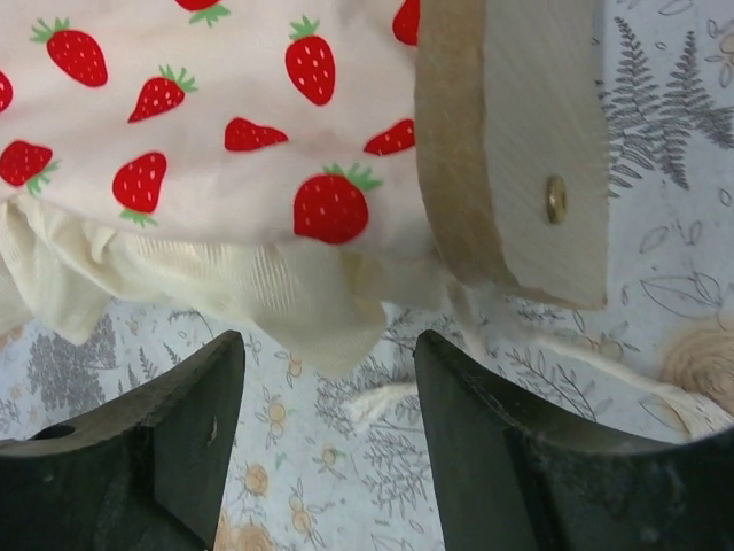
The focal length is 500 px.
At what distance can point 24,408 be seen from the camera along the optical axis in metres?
0.457

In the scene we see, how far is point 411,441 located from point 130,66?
0.647ft

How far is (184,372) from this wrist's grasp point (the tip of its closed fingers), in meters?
0.052

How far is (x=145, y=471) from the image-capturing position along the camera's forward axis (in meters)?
0.070

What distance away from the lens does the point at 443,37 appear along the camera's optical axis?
3.35 inches

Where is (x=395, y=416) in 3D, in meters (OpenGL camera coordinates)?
(0.014, -0.070, -0.249)

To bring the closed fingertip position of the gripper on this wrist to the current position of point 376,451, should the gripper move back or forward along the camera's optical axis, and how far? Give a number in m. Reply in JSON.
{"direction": "forward", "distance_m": 0.103}

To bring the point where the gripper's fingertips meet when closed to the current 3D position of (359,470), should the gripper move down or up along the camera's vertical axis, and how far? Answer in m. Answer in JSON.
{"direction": "down", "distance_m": 0.081}

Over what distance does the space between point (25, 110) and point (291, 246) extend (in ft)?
0.295

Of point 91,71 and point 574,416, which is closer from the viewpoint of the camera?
point 574,416

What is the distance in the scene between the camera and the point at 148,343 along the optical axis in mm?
360

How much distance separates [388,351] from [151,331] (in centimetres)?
20.0

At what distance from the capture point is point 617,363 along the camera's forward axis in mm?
201

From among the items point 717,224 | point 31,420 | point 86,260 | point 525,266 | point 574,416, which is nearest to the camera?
point 574,416

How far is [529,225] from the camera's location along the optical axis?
109mm

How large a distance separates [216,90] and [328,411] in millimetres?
188

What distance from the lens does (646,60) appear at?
206 mm

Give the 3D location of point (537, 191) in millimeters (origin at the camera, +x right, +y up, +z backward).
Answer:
(38, 19, -113)

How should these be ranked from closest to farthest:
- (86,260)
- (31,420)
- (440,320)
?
(86,260) < (440,320) < (31,420)

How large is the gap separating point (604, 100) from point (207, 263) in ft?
0.579

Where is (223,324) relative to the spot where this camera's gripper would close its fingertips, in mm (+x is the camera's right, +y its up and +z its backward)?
(-83, -12, -170)

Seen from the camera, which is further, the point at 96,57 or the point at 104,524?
the point at 96,57

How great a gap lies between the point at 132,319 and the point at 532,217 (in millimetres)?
344

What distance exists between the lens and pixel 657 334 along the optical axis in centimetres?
19.5

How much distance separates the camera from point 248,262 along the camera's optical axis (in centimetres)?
12.6

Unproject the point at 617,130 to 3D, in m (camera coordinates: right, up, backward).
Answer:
(0.101, 0.059, -0.208)

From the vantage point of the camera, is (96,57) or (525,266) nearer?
(525,266)
